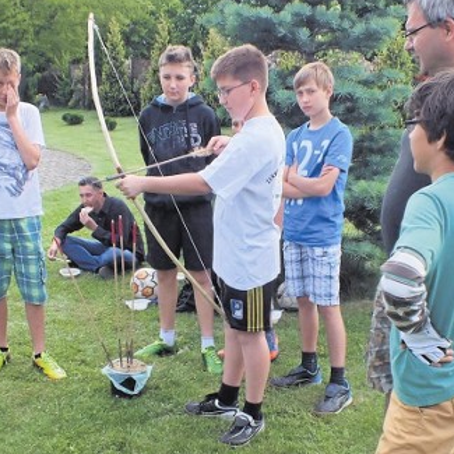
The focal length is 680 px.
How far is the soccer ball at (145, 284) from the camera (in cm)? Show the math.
Edge pixels: (143, 267), (143, 298)
Physical size ≈ 26.8 cm
Size in pixels = 298 - 267 = 31 px
Distance from the camera = focal length * physical size / size in pixels = 680 * 26.8 / 31 = 587.9 cm
